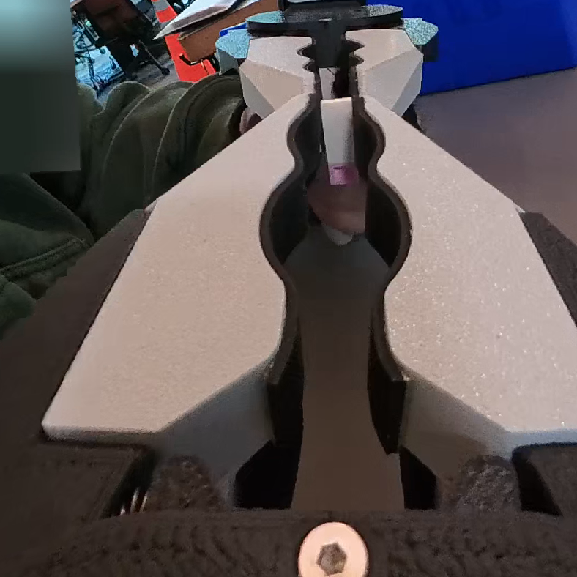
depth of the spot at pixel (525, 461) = 6.6 cm.
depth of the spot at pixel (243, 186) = 10.1 cm.
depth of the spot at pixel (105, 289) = 8.7 cm.
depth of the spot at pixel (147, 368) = 7.7 cm.
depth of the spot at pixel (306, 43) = 21.2 cm.
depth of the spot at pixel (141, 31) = 441.8 cm.
